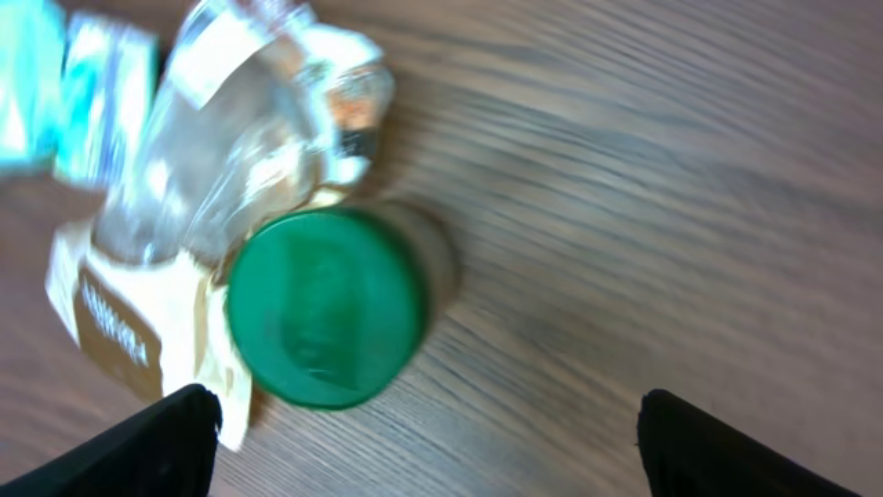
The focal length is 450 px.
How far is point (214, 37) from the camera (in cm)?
19.8
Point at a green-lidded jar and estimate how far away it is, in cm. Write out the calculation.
Location: (345, 269)
Edge pixels: (248, 240), (415, 348)
Apparent span = sqrt((415 - 248)**2 + (348 - 240)**2) = 199 px
Real span ~ 6.3 cm
Depth = focal length * real span / apparent span = 450 * 6.3 / 199 = 14.2 cm
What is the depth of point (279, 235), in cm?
14.1
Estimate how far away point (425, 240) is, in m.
0.197
